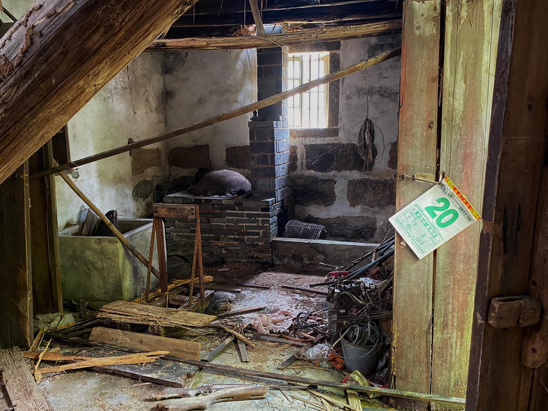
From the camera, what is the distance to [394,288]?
2.45 m

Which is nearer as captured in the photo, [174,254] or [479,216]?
[479,216]

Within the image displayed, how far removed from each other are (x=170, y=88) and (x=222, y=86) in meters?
1.04

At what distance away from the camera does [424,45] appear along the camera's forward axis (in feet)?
7.29

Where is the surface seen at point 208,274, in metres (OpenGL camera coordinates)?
(-0.87, -0.90, -5.30)

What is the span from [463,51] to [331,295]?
1983mm

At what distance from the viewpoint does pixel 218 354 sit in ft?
10.6

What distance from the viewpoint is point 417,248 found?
2.33 meters

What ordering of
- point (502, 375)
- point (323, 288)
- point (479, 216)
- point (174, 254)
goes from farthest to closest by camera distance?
1. point (174, 254)
2. point (323, 288)
3. point (479, 216)
4. point (502, 375)

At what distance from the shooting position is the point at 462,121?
223 centimetres

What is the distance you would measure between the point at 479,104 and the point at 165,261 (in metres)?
2.98

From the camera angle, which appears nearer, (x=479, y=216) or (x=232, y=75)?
(x=479, y=216)

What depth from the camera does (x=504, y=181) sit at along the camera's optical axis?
3.28 feet

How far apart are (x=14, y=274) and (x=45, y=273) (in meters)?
0.63

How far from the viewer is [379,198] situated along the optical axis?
6547 mm

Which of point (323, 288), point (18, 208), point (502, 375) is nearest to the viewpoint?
point (502, 375)

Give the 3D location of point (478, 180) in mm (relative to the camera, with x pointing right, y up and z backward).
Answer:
(1144, 138, -2254)

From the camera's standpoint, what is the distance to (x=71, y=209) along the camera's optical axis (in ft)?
16.7

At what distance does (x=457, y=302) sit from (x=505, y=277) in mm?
1446

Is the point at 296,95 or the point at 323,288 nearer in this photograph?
the point at 323,288

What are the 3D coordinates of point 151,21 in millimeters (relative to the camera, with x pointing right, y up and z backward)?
(-247, 371, -814)

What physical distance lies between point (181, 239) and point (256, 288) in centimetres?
169

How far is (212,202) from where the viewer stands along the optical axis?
223 inches
